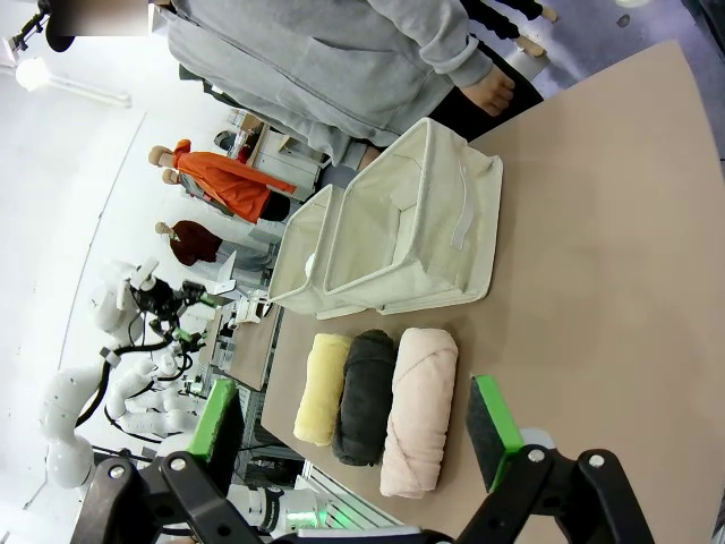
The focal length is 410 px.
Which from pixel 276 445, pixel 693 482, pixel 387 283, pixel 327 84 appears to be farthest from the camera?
pixel 276 445

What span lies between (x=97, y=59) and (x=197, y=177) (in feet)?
9.60

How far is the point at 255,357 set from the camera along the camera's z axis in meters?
2.22

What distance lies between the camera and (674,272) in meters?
0.29

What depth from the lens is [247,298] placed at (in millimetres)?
2533

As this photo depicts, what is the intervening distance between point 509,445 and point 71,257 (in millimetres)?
4988

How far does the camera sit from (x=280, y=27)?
596mm

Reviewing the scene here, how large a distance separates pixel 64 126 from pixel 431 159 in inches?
213.41

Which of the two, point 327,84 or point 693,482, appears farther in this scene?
point 327,84

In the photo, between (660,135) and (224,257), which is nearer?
(660,135)

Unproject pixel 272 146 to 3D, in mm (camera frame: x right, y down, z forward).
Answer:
(-1033, -1499, 4390)

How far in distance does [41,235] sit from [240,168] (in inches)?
117.00

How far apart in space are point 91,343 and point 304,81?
170.78 inches

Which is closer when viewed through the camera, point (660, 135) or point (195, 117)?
point (660, 135)

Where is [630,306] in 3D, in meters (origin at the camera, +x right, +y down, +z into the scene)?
(0.249, 0.025, 0.328)

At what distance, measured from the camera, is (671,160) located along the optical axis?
31.5 cm

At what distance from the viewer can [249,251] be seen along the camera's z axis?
484.5cm

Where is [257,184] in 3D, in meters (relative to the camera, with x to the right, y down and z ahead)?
(-0.742, -0.668, 2.752)

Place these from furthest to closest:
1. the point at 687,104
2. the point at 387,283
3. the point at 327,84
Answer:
1. the point at 327,84
2. the point at 387,283
3. the point at 687,104

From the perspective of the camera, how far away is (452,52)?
0.54 m

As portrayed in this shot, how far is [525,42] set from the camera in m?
1.63

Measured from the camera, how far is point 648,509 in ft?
0.79

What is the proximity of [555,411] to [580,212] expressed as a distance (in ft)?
0.71
